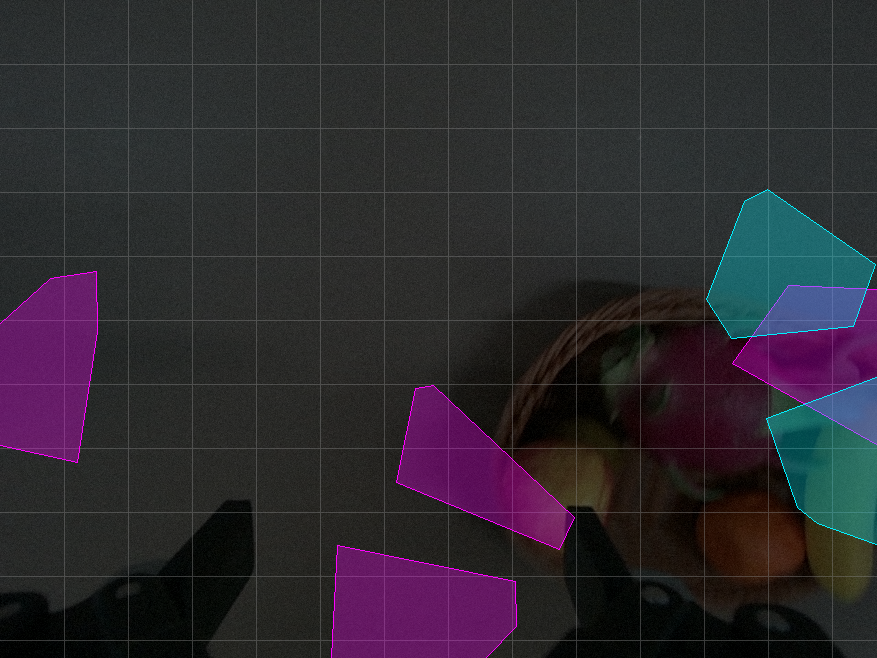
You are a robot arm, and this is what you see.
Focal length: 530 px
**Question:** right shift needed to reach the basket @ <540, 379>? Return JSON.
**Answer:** {"result": true}

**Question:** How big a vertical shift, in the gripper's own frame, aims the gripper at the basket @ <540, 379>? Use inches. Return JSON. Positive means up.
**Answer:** {"up_in": 0.7}

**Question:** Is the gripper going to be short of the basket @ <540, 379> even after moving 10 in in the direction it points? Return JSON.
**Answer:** {"result": false}

